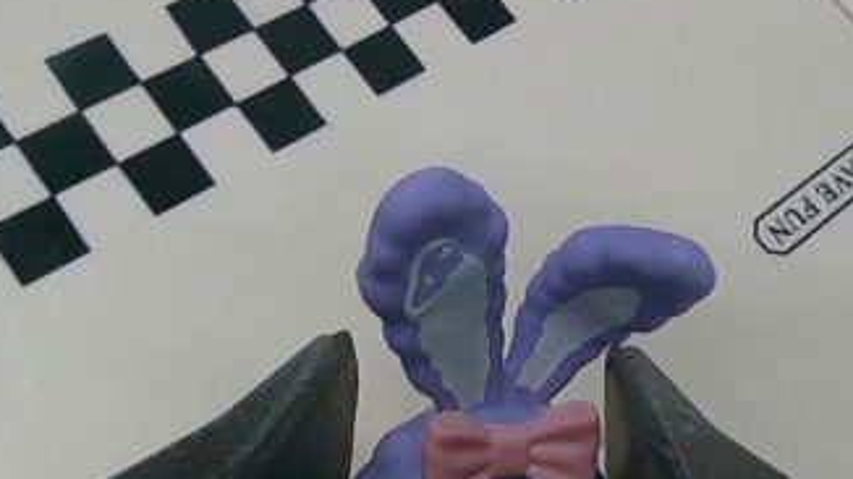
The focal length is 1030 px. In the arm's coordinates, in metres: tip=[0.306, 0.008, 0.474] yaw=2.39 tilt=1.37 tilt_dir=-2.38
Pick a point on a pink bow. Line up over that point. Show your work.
Pink bow: pixel (553, 448)
Spot straight below the gripper: (482, 361)
Gap right in the picture ≈ 0.003 m
Gap up in the picture ≈ -0.019 m
Picture right, in the arm's axes = (cos(yaw), sin(yaw)) = (cos(2.39), sin(2.39)) = (-0.731, 0.683)
Picture up, in the arm's axes = (-sin(yaw), cos(yaw)) = (-0.683, -0.731)
Move = gap right * picture right + gap up * picture up = 0.003 * (-0.731, 0.683) + (-0.019) * (-0.683, -0.731) = (0.011, 0.016) m
Target = tip + move = (0.306, 0.008) + (0.011, 0.016) = (0.317, 0.024) m
Distance to move = sqrt(0.011^2 + 0.016^2) = 0.019 m
Lined up already (within 0.02 m)? 0.019 < 0.02, so yes
